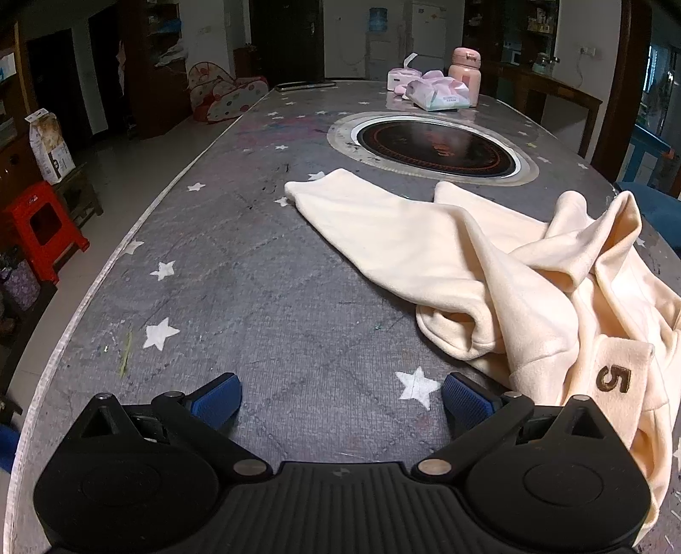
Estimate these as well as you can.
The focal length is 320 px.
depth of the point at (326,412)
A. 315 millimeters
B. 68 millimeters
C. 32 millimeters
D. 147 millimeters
D
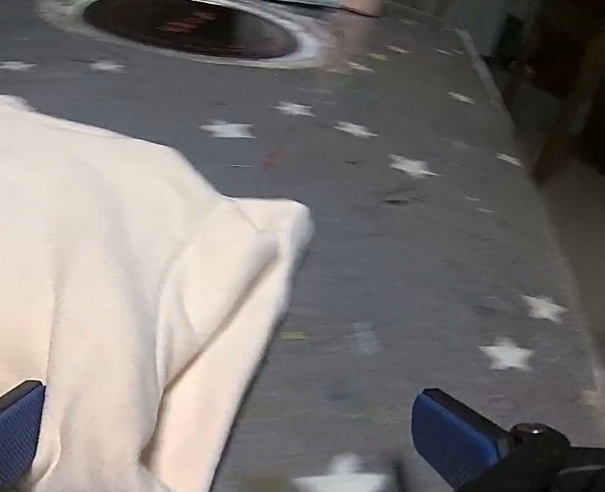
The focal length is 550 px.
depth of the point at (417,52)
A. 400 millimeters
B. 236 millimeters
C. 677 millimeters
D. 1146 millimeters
C
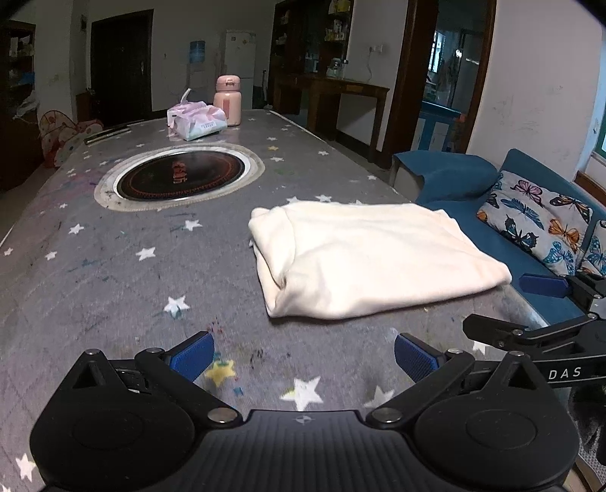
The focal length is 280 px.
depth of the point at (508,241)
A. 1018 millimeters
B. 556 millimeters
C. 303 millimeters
A
